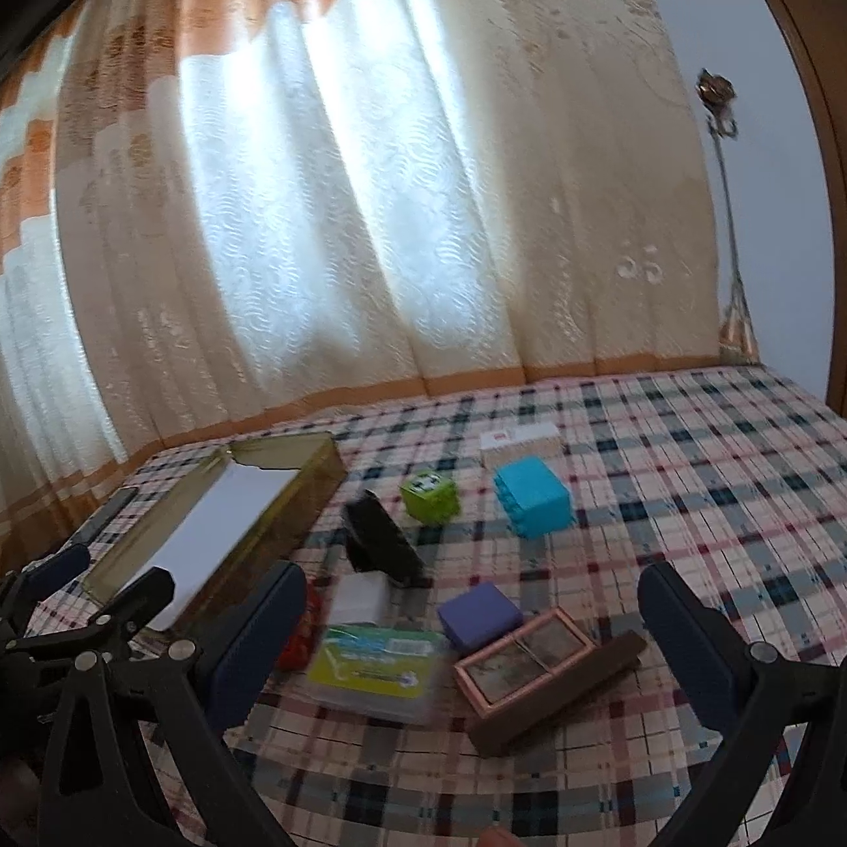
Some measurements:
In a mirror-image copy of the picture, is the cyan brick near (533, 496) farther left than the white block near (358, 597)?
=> Yes.
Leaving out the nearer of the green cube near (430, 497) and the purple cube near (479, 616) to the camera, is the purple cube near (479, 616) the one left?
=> No.
